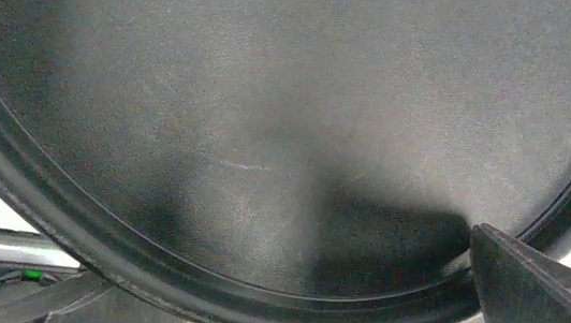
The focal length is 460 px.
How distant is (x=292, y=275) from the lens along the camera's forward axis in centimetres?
12.7

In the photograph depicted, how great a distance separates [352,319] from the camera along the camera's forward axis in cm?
12.5

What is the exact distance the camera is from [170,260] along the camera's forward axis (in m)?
0.114

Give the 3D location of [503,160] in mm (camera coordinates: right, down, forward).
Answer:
(74, 0, 149)

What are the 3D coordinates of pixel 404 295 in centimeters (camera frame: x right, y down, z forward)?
(3.6, 4.0, 13.4)

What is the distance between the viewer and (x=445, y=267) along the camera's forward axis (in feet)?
0.456

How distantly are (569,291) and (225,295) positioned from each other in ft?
0.252

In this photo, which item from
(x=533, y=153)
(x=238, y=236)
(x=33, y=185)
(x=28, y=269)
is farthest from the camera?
(x=28, y=269)

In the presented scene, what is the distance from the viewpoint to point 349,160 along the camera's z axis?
0.436 feet

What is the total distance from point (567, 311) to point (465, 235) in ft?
0.206

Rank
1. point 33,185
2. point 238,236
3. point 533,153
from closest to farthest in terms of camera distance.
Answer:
point 33,185 → point 238,236 → point 533,153

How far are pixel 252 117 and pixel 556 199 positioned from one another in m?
0.111

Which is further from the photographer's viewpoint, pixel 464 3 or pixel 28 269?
pixel 28 269

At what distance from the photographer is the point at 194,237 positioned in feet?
0.393

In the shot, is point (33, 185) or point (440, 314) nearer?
point (33, 185)

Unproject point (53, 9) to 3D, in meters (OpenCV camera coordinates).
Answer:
(-0.050, -0.033, 0.108)

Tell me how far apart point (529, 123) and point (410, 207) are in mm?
56

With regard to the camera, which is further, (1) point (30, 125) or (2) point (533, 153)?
(2) point (533, 153)

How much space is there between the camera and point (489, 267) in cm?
12.3

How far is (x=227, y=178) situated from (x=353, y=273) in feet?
0.149

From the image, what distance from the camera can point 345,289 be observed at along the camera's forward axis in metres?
0.131

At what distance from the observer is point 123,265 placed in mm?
102
